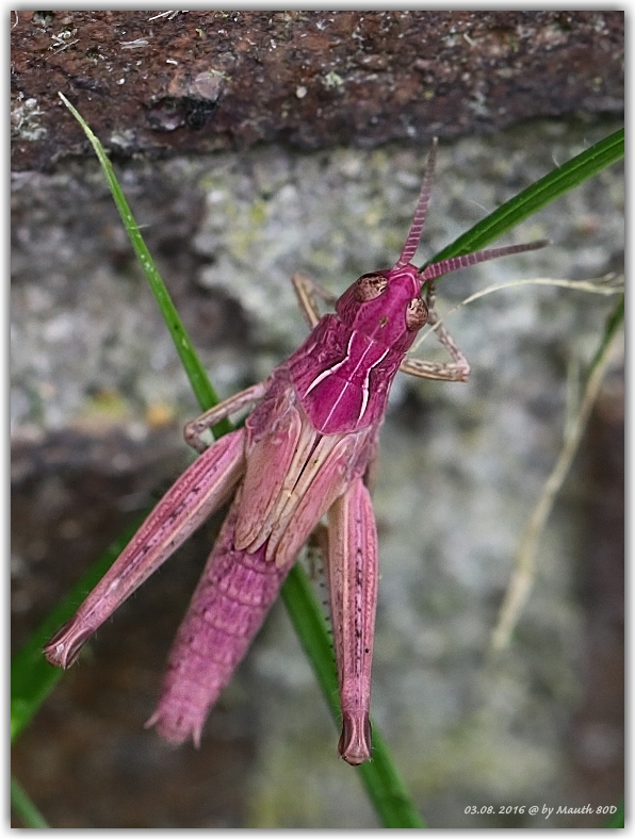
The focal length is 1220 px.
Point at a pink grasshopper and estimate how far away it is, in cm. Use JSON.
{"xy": [288, 495], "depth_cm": 4.2}
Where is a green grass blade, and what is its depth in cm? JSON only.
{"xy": [296, 583], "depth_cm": 4.1}
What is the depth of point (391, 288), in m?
0.040
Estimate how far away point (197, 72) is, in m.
0.038
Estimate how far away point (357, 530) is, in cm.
4.3
